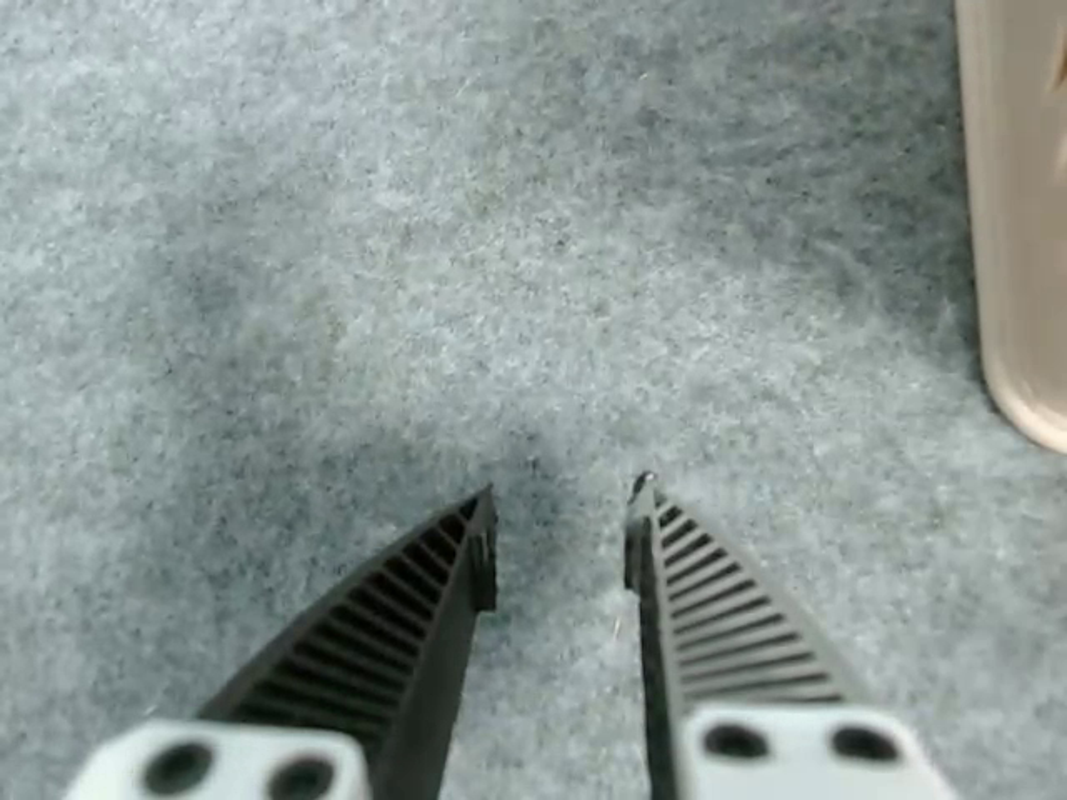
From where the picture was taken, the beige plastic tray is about 14.1 cm away.
